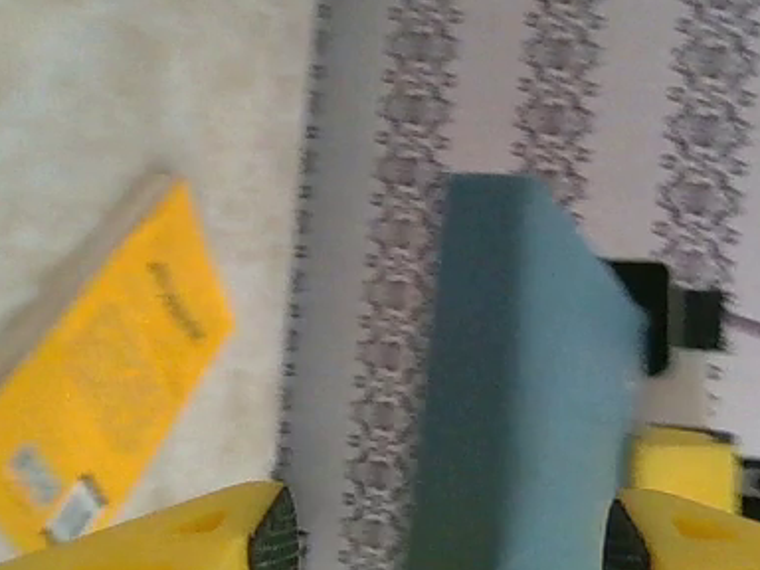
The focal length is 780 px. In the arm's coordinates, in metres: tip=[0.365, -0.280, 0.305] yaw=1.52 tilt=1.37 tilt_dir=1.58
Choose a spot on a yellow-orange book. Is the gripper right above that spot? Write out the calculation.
Yellow-orange book: at (50, 426)
Spot straight below the gripper: left of the image
Error right in the image ≈ 0.208 m
Error up in the image ≈ -0.178 m
Image right, in the arm's axes = (cos(yaw), sin(yaw)) = (cos(1.52), sin(1.52)) = (0.051, 0.999)
Image up, in the arm's axes = (-sin(yaw), cos(yaw)) = (-0.999, 0.051)
Move = error right × image right + error up × image up = 0.208 × (0.051, 0.999) + (-0.178) × (-0.999, 0.051) = (0.188, 0.199) m
New position = tip + move = (0.365, -0.280) + (0.188, 0.199) = (0.553, -0.081) m
Length of the move = √(0.188² + 0.199²) = 0.274 m
Lined up (within 0.02 m)? 0.274 ≥ 0.02, so no
